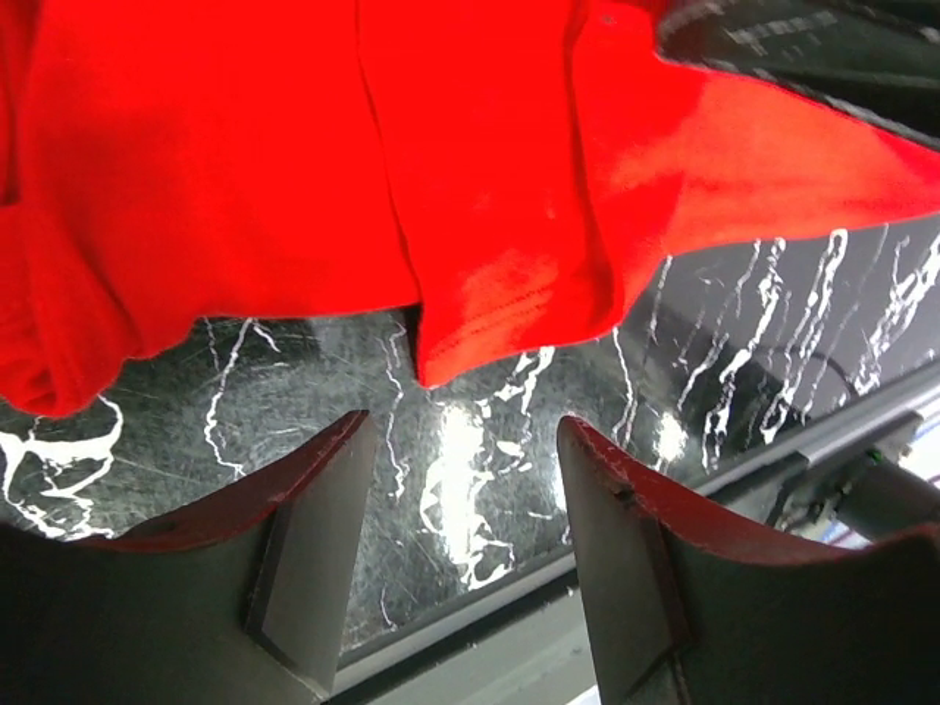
The red cloth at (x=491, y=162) lies roughly 71 millimeters from the fingertips.
